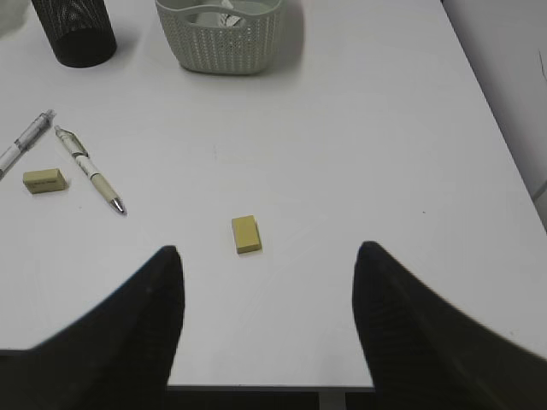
Work out how far the eraser at pixel (247, 233) is from the camera's viewpoint. In cm, please.
Answer:
37.7 cm.
Work out how far point (310, 21) is from the camera's viewpoint. In cm, please.
Answer:
60.6 cm.
Work out how far point (186, 217) is from the camera's viewpoint. In cm, please.
Answer:
39.9 cm.
Work out how far point (108, 50) is from the camera's viewpoint. In cm, please.
Answer:
54.2 cm.
Work out how far point (166, 166) is from the camera's viewpoint. In cm, please.
Answer:
43.7 cm.
